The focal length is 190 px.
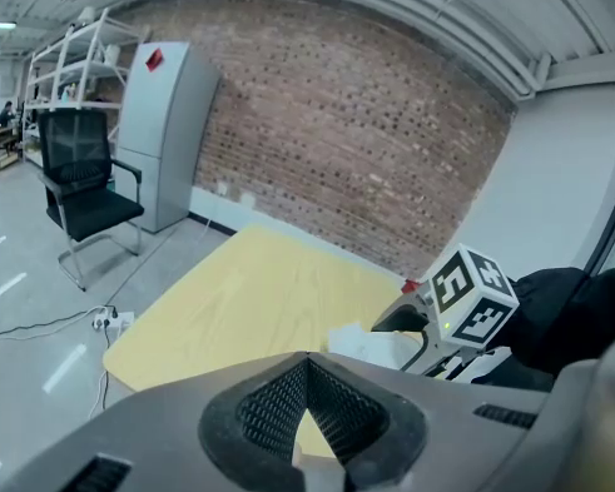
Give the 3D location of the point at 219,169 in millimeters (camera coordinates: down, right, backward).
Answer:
(-717, -803, -1599)

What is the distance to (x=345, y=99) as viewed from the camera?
127.9 centimetres

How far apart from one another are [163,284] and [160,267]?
16.8cm

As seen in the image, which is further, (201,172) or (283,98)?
(201,172)

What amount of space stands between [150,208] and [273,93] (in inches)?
52.67

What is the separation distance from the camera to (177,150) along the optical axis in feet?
3.984

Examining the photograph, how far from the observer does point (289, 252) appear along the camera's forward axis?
552 millimetres

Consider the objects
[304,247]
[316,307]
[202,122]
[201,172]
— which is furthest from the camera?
[201,172]

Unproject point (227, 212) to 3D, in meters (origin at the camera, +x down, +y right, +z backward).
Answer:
(-0.340, -0.783, -1.761)

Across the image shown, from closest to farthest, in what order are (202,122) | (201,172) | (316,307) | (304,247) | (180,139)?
1. (316,307)
2. (304,247)
3. (180,139)
4. (202,122)
5. (201,172)

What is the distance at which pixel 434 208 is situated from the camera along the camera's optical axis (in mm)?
1529

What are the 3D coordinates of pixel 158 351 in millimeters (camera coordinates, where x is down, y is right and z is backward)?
(133, -192, -182)

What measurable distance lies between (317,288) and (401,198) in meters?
1.449

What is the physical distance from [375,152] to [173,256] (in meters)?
1.779

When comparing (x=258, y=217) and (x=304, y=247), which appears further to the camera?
(x=258, y=217)

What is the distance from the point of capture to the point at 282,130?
1427mm

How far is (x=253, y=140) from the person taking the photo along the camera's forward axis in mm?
1477

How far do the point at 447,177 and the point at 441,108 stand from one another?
1.929 ft

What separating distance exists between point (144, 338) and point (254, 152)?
1643 mm

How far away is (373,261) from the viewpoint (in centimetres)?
180.2

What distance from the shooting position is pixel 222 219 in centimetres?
179.8

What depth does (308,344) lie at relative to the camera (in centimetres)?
29.2

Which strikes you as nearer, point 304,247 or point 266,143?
point 304,247
